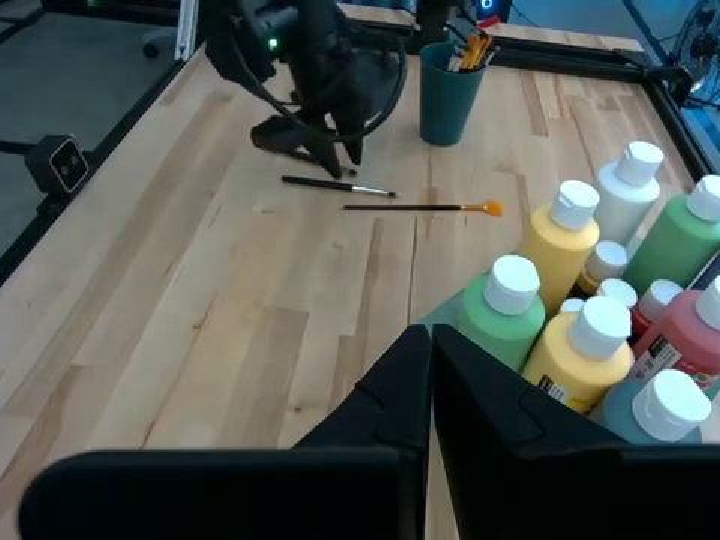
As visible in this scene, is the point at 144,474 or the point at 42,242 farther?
the point at 42,242

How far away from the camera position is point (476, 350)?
0.089 metres

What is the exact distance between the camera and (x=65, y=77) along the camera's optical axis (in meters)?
2.298

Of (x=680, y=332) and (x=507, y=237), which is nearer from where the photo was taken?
(x=680, y=332)

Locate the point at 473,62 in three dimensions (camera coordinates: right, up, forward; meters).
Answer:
(0.131, 0.239, 0.549)

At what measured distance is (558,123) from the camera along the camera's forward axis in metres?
0.676

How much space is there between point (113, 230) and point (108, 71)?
2.252 metres

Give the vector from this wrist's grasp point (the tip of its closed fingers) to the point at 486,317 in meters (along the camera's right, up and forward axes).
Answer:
(0.054, -0.009, 0.164)

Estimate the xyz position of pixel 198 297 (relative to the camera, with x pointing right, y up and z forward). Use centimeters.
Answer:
(-14.4, -2.5, 45.0)

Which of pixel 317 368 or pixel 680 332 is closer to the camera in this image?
pixel 680 332

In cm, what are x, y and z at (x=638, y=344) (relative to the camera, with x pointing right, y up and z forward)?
(18.9, -5.0, 31.7)

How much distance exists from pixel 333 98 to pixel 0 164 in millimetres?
1937

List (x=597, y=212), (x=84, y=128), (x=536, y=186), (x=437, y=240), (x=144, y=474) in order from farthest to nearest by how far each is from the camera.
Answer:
(x=84, y=128) → (x=536, y=186) → (x=437, y=240) → (x=597, y=212) → (x=144, y=474)

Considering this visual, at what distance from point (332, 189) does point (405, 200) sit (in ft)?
0.277

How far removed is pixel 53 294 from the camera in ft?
1.462

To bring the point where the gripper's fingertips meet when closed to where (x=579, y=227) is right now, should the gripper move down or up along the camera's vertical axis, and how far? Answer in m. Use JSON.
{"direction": "up", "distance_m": 0.046}

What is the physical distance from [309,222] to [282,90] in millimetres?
260

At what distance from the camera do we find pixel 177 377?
15.64 inches

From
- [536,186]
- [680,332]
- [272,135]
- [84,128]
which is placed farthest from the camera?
[84,128]

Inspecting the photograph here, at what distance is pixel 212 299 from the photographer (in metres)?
0.450

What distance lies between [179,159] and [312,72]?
0.207 meters

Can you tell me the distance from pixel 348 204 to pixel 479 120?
261 millimetres

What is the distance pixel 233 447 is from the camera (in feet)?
1.180

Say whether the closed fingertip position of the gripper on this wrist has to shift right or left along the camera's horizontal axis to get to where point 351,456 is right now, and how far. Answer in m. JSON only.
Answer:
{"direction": "left", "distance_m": 0.019}

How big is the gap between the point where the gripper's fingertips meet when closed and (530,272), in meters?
0.171

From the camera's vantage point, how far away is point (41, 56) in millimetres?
2411

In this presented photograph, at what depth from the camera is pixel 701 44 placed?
221.9cm
